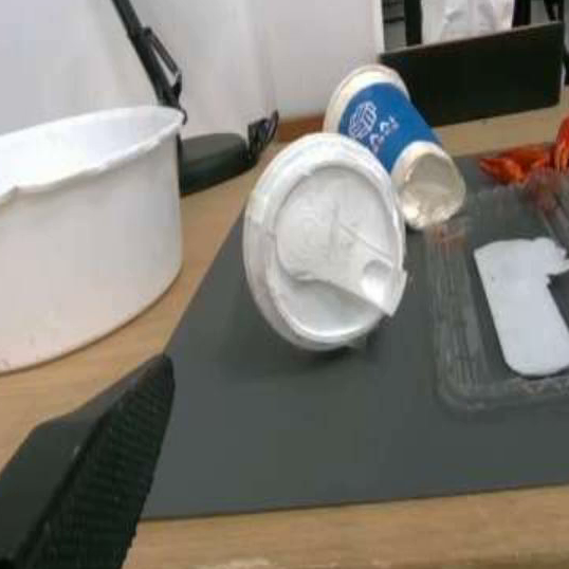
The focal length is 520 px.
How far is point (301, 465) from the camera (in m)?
0.231
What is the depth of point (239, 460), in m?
0.241
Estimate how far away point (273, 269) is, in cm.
26.3
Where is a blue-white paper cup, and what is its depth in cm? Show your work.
Position in the image: (370, 110)
Edge pixels: (343, 81), (456, 210)
Size in the image = sqrt((456 - 343)^2 + (210 - 81)^2) = 171 px
Physical size ≈ 13.4 cm
Distance = focal length * physical size / size in the image = 520 * 13.4 / 171 = 40.7 cm
